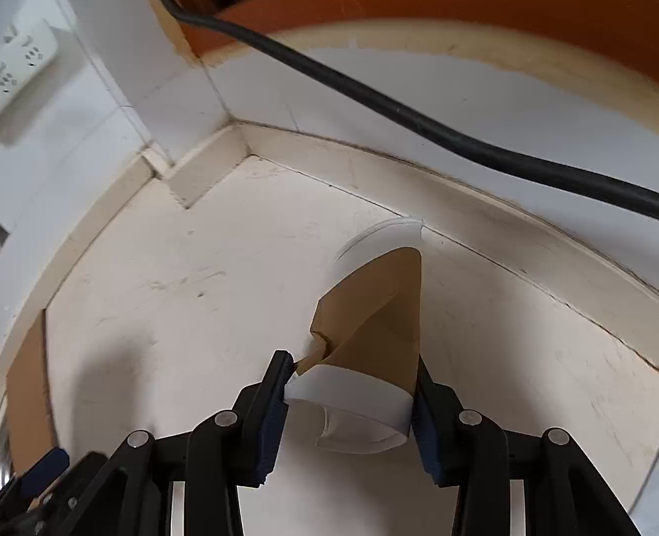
crushed paper cup pixel: 372,323
Euclidean the spot at pixel 592,320–the spot at pixel 478,354 (centimetres): 6.5
farther-by the spot at pixel 157,64 vs the spot at pixel 307,468 (centimetres): 7.5
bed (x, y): Not in view.
